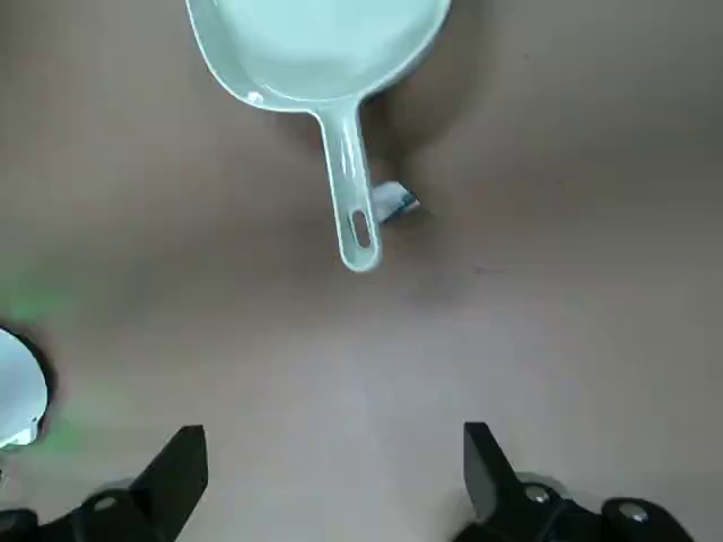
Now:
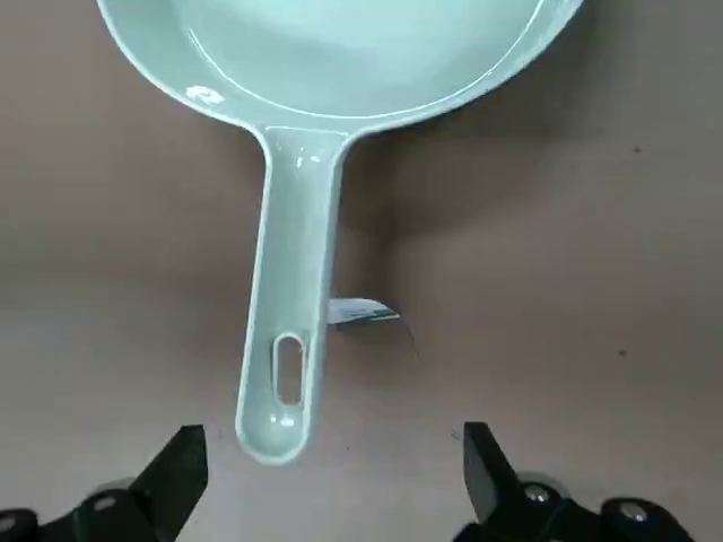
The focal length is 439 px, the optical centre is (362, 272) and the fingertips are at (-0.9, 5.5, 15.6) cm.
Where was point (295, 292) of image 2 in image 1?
[353, 187]
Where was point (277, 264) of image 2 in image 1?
[339, 175]
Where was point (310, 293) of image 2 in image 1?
[360, 184]
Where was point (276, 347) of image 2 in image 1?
[351, 217]
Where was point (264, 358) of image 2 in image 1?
[347, 226]
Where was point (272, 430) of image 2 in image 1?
[360, 259]
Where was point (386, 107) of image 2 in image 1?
[375, 81]
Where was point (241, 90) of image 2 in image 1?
[293, 100]
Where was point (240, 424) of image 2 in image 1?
[344, 258]
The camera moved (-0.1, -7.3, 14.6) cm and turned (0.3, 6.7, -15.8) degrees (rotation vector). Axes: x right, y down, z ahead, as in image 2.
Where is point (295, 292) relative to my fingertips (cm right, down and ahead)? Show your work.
Match in image 1: (353, 187)
Lens distortion: small
Corrected for the turn = (353, 187) rotated by (-0.3, -6.7, 15.8) degrees = (325, 183)
Shift in y = 183 − 292 = -109 px
Pixels from centre = 183 − 272 = -89 px
Depth = (focal length × move down − pixels from centre × move ahead) ÷ shift = (439 × (-7.3) − (-89) × 14.6) ÷ (-109) = (-3204.7 − (-1299.4)) ÷ (-109) = -1905.3 ÷ (-109) = 17.5 cm
Right of the camera = (x − centre x) × depth ÷ focal length = (295 − 362) × 17.5 ÷ 439 = -2.7 cm
Down from the camera = (y − centre y) × depth ÷ focal length = (292 − 272) × 17.5 ÷ 439 = 0.8 cm
From the fingertips = (right, down, depth) − fingertips = (-2.7, 0.8, 17.5) − (-0.9, 5.5, 15.6) = (-1.8, -4.7, 1.9) cm
Would closing now pinch that exact spot? no
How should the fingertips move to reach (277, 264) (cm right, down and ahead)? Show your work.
Match in image 1: (339, 175)
Lens distortion: small
Corrected for the turn = (339, 175) rotated by (-0.3, -6.7, 15.8) degrees = (315, 167)
Shift in y = 167 − 264 = -97 px
Pixels from centre = 167 − 272 = -105 px
Depth = (focal length × move down − pixels from centre × move ahead) ÷ shift = (439 × (-7.3) − (-105) × 14.6) ÷ (-97) = (-3204.7 − (-1533)) ÷ (-97) = -1671.7 ÷ (-97) = 17.2 cm
Right of the camera = (x − centre x) × depth ÷ focal length = (277 − 362) × 17.2 ÷ 439 = -3.3 cm
Down from the camera = (y − centre y) × depth ÷ focal length = (264 − 272) × 17.2 ÷ 439 = -0.3 cm
From the fingertips = (right, down, depth) − fingertips = (-3.3, -0.3, 17.2) − (-0.9, 5.5, 15.6) = (-2.4, -5.8, 1.6) cm
Would closing now pinch that exact spot? no
